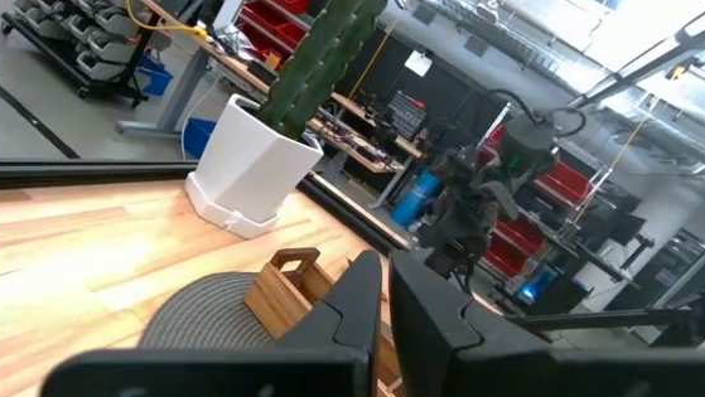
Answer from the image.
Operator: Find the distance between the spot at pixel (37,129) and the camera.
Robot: The camera is 203.6 cm from the spot at pixel (37,129).
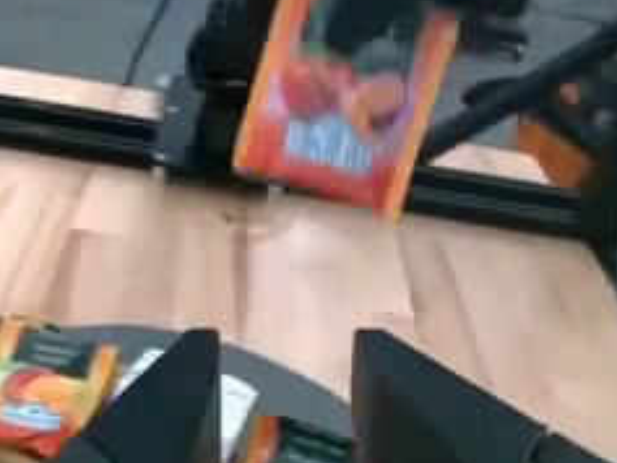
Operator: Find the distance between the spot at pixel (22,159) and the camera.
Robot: The camera is 74.2 cm from the spot at pixel (22,159).
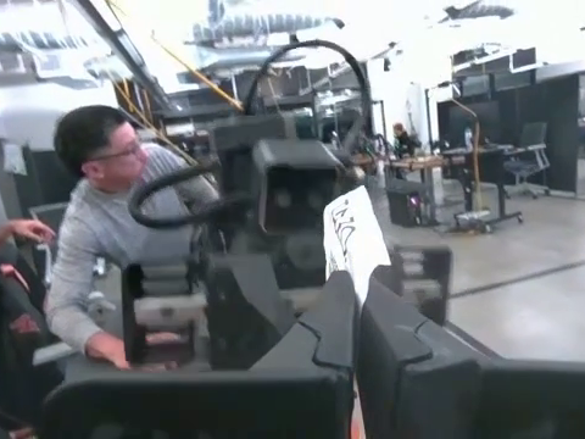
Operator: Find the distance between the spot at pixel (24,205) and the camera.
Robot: The camera is 468.1 cm from the spot at pixel (24,205).
